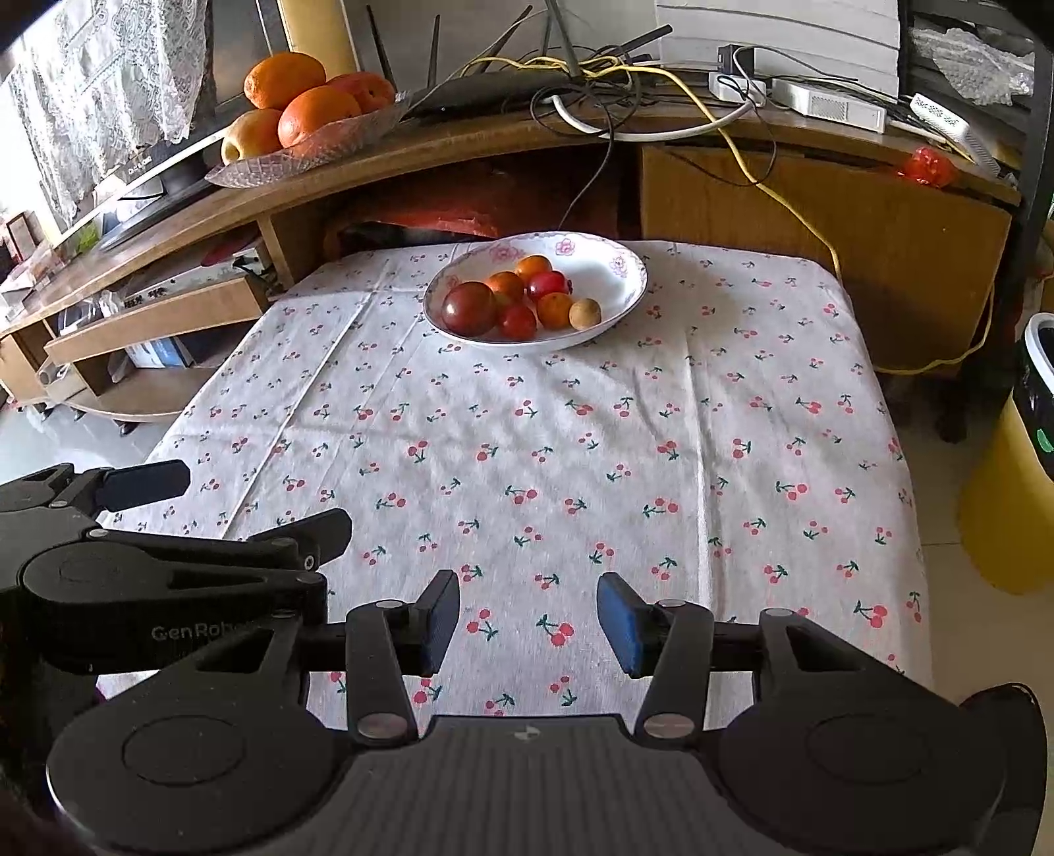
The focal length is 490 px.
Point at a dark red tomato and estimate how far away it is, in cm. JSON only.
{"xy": [470, 307], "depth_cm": 33.9}
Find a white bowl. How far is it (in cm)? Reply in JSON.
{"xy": [605, 272], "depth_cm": 40.3}
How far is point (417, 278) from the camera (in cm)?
47.0
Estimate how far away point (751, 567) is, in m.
0.227
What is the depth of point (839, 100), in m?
0.340
